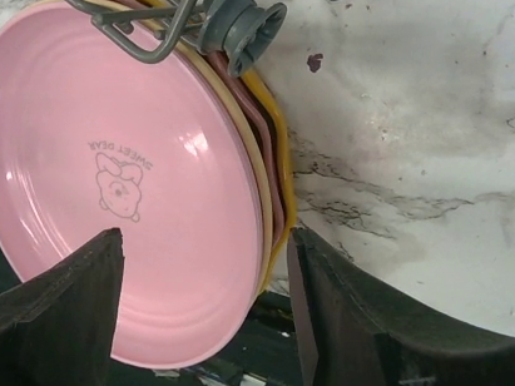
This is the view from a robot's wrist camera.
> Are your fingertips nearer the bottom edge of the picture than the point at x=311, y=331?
No.
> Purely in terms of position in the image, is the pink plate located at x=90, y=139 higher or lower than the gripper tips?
Higher.
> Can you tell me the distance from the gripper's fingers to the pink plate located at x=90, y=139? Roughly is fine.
6 inches.
